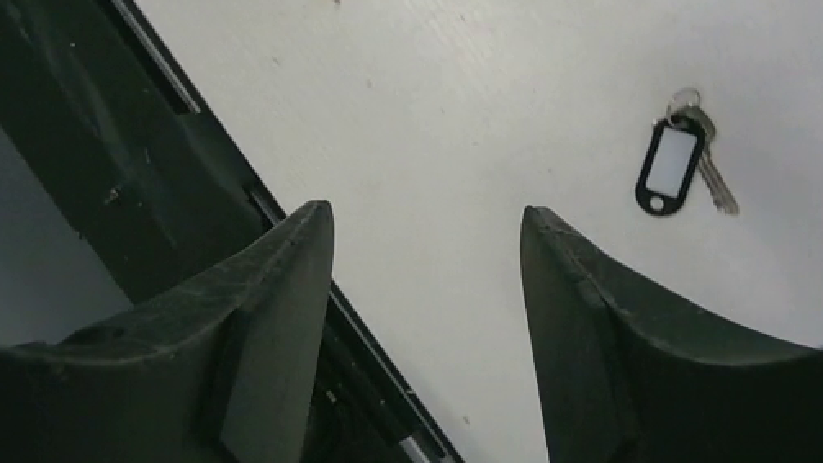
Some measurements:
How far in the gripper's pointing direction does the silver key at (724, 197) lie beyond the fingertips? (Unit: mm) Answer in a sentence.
The fingertips would draw even with the silver key at (724, 197) after a forward move of 81 mm.
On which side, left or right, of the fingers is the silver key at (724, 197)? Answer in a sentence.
From the hand's current position, the silver key at (724, 197) is to the right.
